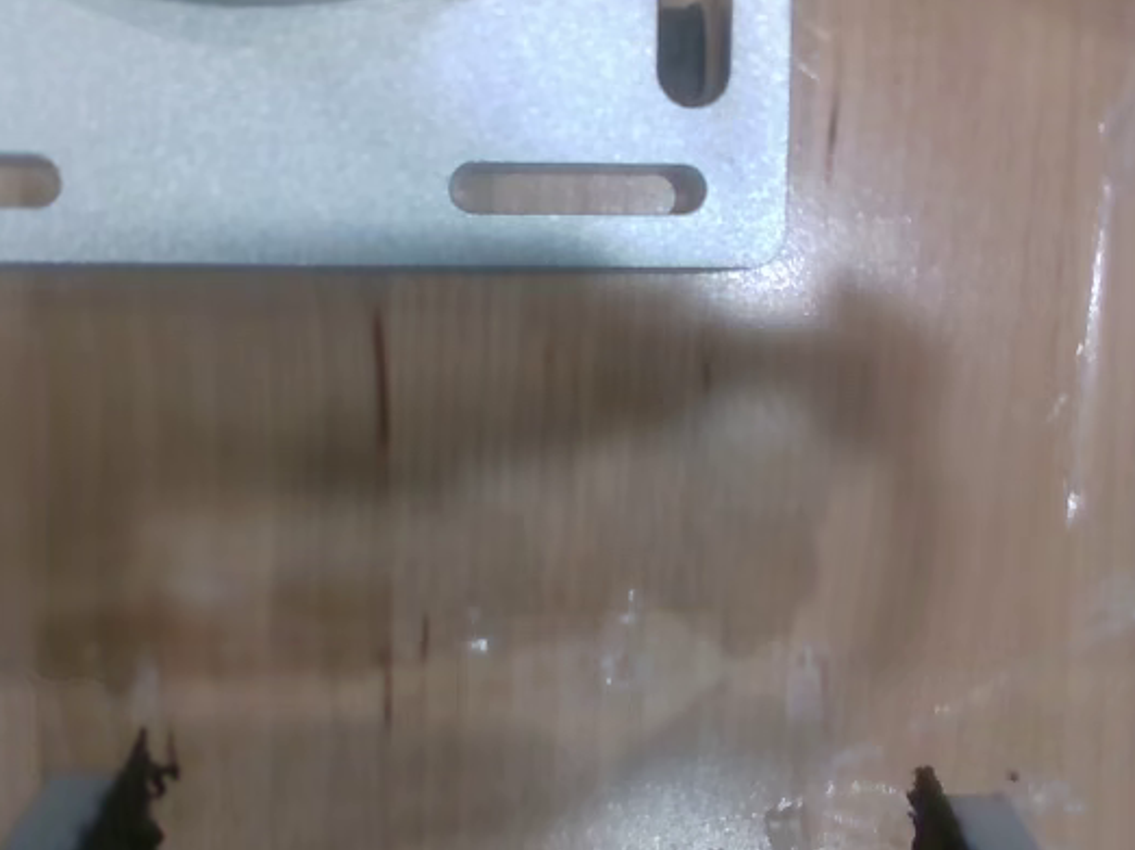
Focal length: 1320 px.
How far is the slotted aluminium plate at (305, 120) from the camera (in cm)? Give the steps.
True span ~ 2.9 cm
Opposite edges: (309, 7), (309, 261)
Span in the image = 261 - 7 = 254 px
Depth = focal length * true span / span in the image = 1320 * 2.9 / 254 = 15.1 cm
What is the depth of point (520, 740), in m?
0.176
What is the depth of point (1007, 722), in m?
0.184
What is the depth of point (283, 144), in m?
0.159
